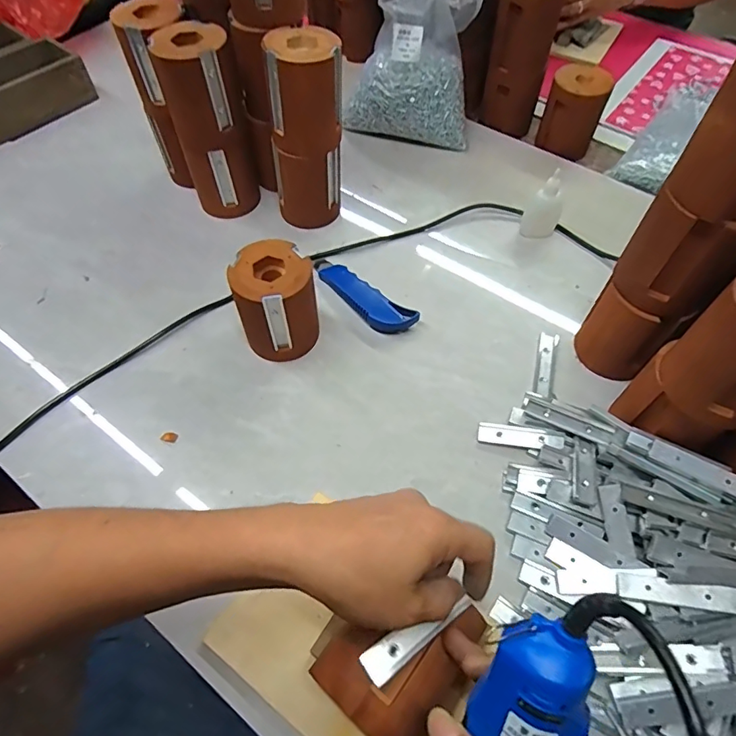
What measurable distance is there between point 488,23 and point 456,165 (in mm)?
179

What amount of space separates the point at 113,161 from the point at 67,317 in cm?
30.2

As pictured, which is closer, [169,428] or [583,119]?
[169,428]

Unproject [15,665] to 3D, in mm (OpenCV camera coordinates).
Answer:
(-709, 598, 1001)

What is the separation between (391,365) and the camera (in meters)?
0.527

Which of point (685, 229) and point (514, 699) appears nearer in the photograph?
point (514, 699)

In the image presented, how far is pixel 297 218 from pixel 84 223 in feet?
0.932

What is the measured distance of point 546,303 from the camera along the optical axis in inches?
22.93

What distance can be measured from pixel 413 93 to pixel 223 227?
0.313 meters

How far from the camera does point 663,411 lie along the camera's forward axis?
41.7cm

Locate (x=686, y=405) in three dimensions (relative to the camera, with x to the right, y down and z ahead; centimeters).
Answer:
(24.9, 2.9, 38.9)

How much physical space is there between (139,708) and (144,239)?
51.5 cm

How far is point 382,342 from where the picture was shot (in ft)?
1.776

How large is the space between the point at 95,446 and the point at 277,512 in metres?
0.289

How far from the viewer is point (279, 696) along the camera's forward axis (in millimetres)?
364

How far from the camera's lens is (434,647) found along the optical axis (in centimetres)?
31.3

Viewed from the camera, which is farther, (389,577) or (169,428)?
(169,428)

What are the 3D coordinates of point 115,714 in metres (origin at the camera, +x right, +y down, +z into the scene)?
(-0.227, 0.313, 0.449)

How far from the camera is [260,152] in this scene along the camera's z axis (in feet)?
2.050

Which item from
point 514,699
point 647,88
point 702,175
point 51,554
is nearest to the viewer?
point 514,699

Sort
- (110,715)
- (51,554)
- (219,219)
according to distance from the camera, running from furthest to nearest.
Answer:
(219,219) > (110,715) > (51,554)

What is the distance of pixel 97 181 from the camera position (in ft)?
2.347

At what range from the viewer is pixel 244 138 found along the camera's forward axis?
0.590m
